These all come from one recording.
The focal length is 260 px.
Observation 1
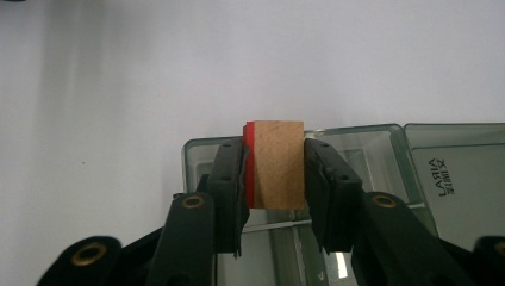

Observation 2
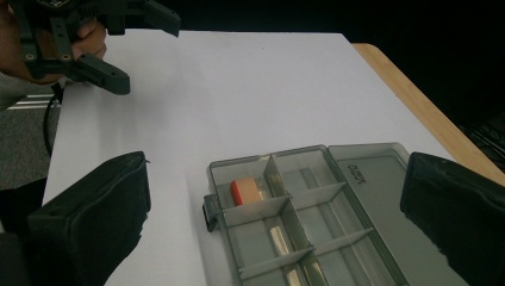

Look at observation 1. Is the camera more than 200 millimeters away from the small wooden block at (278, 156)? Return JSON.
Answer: {"value": false}
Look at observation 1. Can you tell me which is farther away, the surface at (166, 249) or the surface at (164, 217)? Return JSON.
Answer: {"value": "surface at (164, 217)"}
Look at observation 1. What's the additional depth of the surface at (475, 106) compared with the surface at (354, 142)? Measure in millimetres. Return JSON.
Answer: {"value_mm": 41}
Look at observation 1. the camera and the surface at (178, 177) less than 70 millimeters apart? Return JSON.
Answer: {"value": false}
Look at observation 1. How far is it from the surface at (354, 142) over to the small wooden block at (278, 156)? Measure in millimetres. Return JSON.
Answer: {"value_mm": 114}
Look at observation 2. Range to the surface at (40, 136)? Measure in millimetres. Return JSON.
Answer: {"value_mm": 1012}
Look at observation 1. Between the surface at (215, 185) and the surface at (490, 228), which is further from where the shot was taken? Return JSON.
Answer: {"value": "surface at (490, 228)"}
